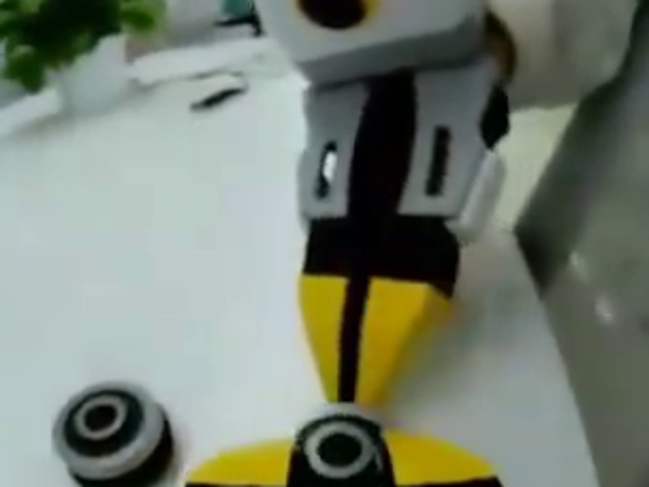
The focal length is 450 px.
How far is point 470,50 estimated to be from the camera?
0.473 ft

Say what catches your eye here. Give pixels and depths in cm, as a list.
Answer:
- potted plant (65,24): 59.1 cm

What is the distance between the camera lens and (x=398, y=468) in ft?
0.302

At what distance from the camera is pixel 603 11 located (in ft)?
0.611

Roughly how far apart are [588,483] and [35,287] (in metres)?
0.296

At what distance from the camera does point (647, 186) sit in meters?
0.191

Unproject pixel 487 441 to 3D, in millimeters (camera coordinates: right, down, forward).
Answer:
(56, 69, 140)

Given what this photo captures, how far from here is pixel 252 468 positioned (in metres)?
0.089

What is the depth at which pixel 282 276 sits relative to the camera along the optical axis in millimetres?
238

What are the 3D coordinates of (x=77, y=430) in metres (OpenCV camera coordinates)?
(-0.083, 0.064, 0.128)

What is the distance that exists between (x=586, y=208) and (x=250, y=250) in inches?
7.83

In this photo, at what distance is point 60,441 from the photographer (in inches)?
4.88

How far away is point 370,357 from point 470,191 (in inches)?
2.41

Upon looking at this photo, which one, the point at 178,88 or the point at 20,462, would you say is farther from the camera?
the point at 178,88

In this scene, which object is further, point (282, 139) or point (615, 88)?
point (282, 139)

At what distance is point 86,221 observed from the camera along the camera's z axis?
0.316 m

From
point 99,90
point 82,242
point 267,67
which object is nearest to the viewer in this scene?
point 82,242

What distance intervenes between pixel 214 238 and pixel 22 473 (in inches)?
7.17
